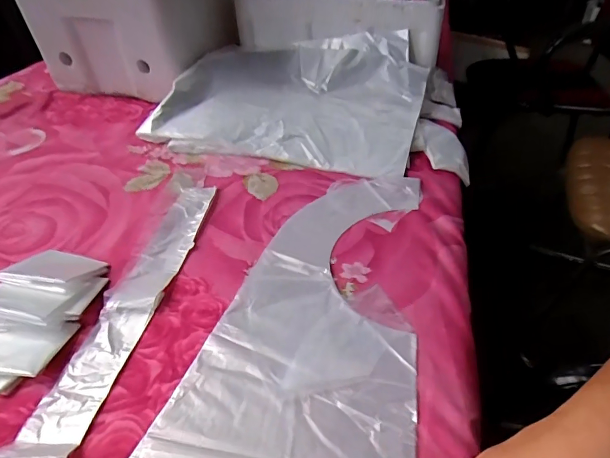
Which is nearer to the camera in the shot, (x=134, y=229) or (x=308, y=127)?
(x=134, y=229)

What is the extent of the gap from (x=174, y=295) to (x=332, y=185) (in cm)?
25.4

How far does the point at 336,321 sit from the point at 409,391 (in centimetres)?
9.5

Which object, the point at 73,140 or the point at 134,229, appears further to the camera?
the point at 73,140

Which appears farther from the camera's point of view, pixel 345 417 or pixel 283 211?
pixel 283 211

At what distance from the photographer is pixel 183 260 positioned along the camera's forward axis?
0.47 m

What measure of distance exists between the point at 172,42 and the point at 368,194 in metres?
0.45

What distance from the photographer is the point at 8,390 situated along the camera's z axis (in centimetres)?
36.2

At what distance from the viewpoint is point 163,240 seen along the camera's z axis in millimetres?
497

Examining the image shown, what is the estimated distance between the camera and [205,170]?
0.61 m

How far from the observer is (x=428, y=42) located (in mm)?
809

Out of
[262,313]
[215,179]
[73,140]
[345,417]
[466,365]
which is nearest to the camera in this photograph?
[345,417]

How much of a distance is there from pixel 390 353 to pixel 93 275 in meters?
0.32

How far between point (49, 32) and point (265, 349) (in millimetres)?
677

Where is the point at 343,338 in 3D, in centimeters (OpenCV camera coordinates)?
(3.7, 10.3, 38.7)

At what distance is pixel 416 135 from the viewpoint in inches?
25.59

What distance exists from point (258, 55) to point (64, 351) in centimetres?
56.3

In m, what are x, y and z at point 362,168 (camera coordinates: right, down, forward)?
(0.084, -0.087, 0.589)

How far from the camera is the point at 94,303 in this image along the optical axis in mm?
431

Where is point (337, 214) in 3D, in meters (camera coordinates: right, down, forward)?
(0.043, -0.019, 0.526)

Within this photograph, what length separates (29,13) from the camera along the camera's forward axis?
2.350 ft

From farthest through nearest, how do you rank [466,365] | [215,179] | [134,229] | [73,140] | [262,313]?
[73,140] > [215,179] > [134,229] > [262,313] > [466,365]

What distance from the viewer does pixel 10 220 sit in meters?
0.54
